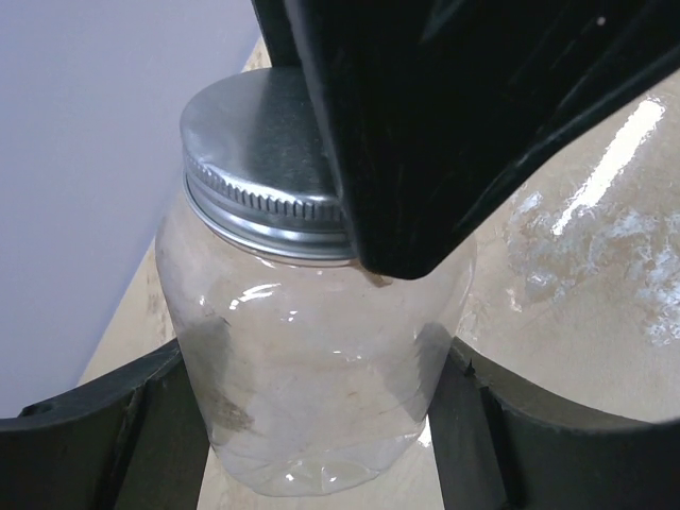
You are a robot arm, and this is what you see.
d_depth(the point at (514, 319), the point at (248, 203)) - 27.6 cm.
far object the point at (152, 267) vs the point at (605, 407) - The point at (152, 267).
the point at (461, 322) depth value - 35.5 cm.
